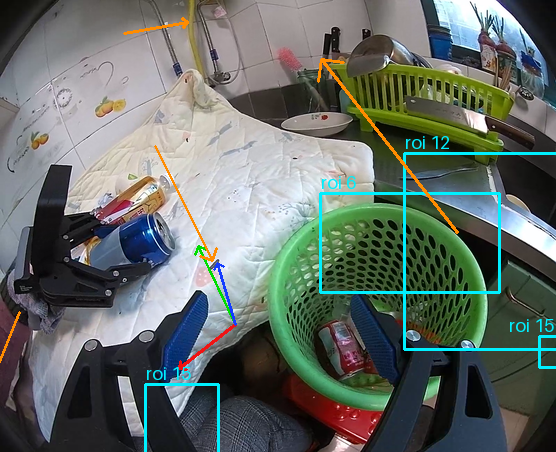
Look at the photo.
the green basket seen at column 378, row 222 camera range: 303 millimeters
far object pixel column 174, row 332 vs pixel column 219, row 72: pixel column 219, row 72
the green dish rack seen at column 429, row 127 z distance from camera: 317 millimeters
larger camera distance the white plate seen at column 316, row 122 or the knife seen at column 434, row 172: the white plate
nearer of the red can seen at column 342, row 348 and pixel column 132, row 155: the red can seen at column 342, row 348
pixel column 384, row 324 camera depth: 78 millimeters
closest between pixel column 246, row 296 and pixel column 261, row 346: pixel column 246, row 296
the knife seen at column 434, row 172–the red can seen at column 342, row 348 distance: 341 millimeters
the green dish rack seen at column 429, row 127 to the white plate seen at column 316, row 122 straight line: 313 millimeters
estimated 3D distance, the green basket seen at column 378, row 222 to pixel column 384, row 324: 257 millimeters
